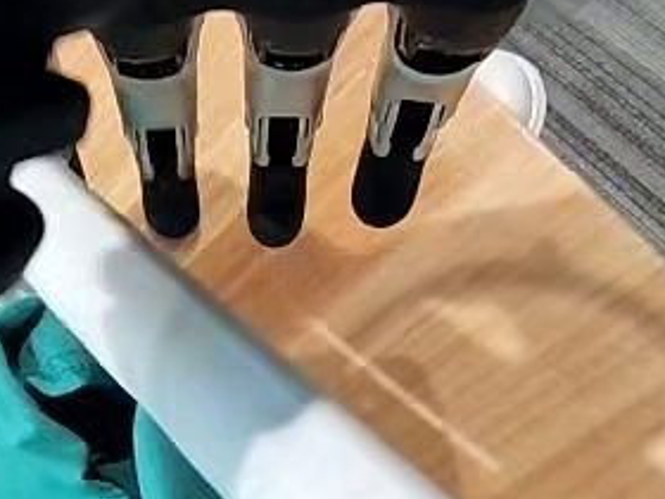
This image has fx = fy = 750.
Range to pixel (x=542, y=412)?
18.7 cm
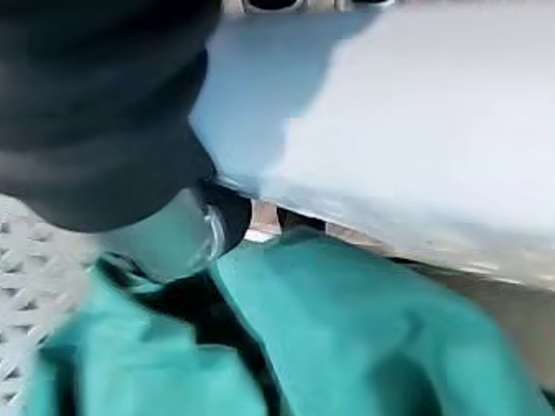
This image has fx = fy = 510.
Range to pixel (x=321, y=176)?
8.4 cm
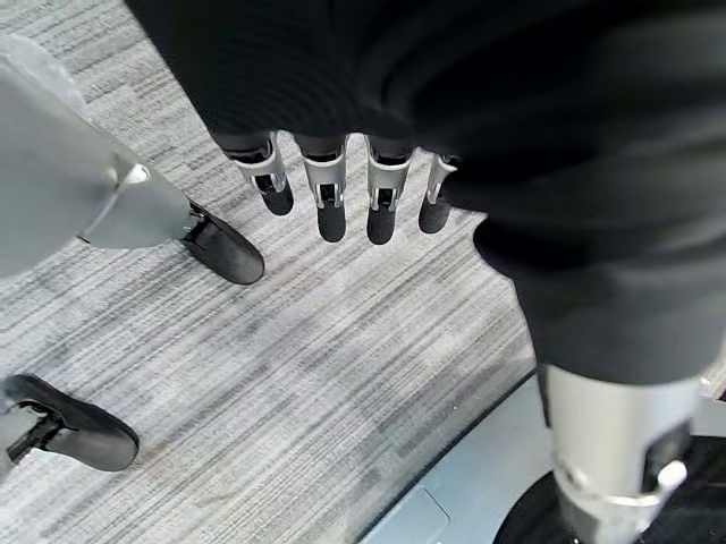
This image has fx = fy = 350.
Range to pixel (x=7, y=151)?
15.2 cm
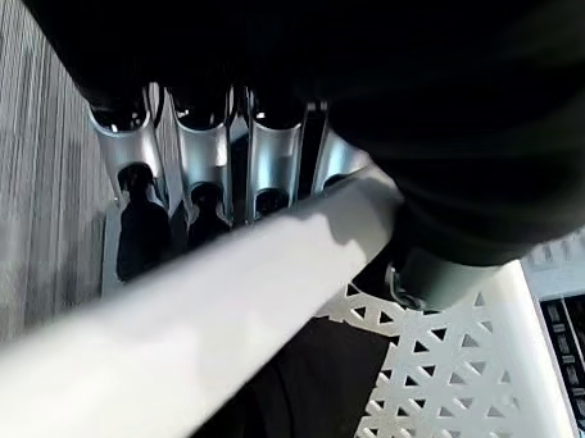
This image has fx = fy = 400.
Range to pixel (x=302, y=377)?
12.4 cm
